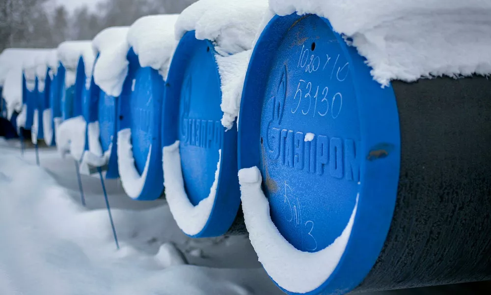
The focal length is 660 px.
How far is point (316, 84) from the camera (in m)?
2.594
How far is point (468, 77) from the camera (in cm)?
235.9
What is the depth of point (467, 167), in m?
2.325
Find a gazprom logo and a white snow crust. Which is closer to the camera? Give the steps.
Gazprom logo: pixel (309, 147), depth ≈ 260.8 cm
White snow crust: pixel (180, 196), depth ≈ 360.8 cm
Comparison: 260.8 < 360.8
Closer to the camera: gazprom logo
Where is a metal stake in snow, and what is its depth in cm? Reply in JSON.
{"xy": [108, 207], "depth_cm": 418.3}
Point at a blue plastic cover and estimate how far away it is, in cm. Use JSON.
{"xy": [202, 131], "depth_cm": 340.2}
